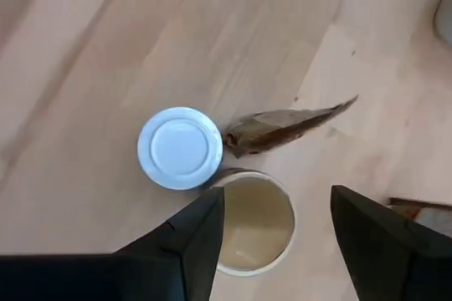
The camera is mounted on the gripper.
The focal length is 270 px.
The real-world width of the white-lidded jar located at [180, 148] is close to 43 millimeters.
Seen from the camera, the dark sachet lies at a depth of 162 millimeters.
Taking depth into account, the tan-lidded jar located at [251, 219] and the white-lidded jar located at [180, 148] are 56 millimeters apart.
